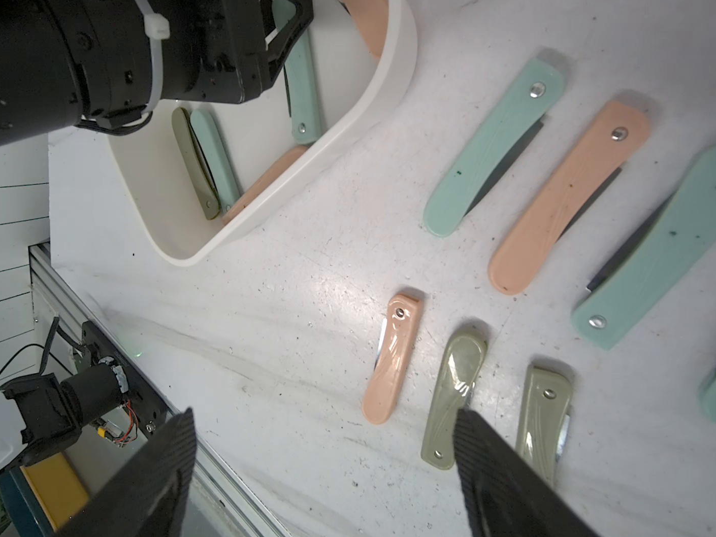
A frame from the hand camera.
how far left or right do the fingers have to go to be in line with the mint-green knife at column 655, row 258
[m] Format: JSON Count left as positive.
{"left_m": -0.150}

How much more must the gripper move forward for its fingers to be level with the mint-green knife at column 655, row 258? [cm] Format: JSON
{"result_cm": 7.3}

